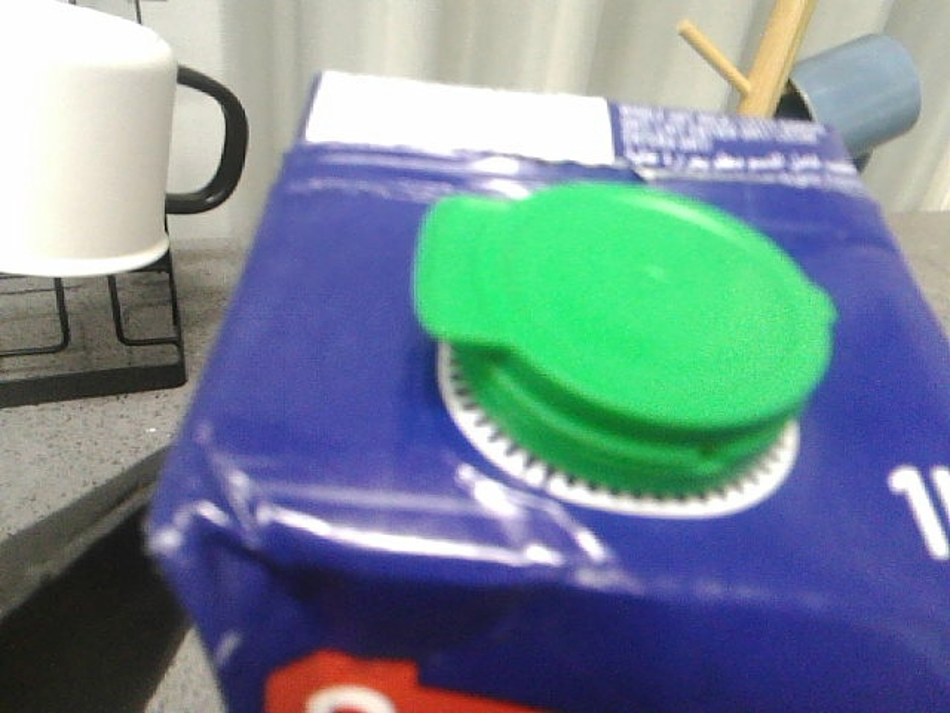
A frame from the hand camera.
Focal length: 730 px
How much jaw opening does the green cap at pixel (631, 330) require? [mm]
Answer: 32 mm
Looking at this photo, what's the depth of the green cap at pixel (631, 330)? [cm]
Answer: 5.6 cm
